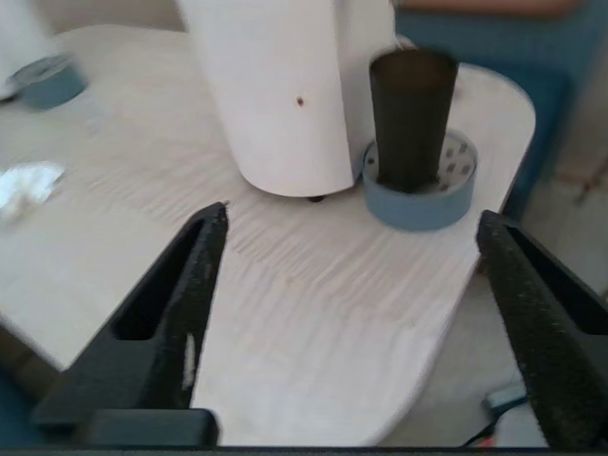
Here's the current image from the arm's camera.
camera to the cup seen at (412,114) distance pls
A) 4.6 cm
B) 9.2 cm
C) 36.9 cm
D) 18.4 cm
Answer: C
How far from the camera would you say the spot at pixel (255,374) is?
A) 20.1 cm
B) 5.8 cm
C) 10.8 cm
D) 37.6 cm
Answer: D
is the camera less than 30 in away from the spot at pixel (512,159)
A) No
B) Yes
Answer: B
